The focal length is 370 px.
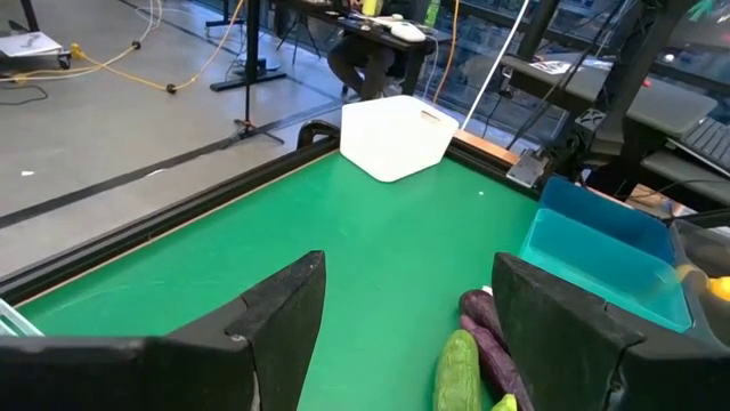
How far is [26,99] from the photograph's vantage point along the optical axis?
2410mm

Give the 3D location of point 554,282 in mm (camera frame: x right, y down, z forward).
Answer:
(42, 17, 83)

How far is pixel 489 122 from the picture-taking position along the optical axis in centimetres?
334.4

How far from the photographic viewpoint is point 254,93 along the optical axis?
10.911ft

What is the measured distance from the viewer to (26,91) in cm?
248.3

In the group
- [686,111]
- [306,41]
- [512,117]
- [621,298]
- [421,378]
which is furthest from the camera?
[306,41]

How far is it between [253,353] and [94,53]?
4201 millimetres

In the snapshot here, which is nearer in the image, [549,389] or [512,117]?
[549,389]

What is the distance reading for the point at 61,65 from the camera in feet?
9.385

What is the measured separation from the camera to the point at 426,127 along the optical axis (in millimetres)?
774

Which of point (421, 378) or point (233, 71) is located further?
point (233, 71)

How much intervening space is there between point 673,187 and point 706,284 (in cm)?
52.5

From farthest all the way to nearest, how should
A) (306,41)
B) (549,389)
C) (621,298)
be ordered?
1. (306,41)
2. (621,298)
3. (549,389)

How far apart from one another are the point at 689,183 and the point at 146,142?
2.664 meters

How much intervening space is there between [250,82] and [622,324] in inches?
134.71

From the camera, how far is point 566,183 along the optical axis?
2.196 feet

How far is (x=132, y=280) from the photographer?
38.8 cm

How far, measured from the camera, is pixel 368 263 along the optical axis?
0.489 metres

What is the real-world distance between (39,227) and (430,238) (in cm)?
188.5

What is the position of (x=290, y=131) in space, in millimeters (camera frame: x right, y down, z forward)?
(-613, -607, 2899)

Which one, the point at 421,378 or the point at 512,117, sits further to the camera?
the point at 512,117

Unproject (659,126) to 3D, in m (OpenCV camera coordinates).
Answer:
(0.710, -0.202, 0.890)

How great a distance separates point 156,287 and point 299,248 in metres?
0.166
